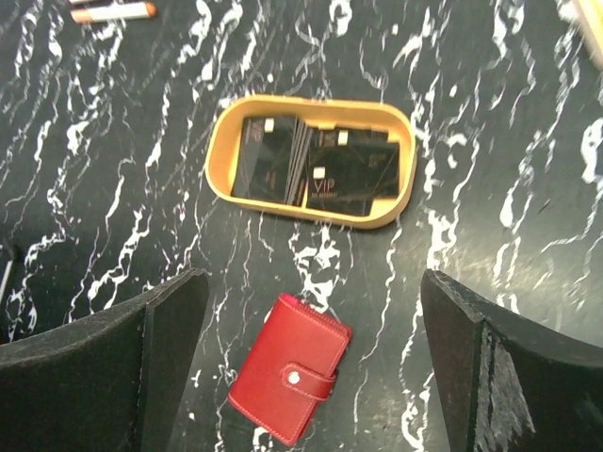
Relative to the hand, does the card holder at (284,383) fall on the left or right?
left
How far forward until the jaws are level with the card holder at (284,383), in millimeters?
39 mm
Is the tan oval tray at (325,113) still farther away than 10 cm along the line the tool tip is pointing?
yes
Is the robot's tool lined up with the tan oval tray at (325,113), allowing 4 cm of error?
no
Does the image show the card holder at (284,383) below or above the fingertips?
below
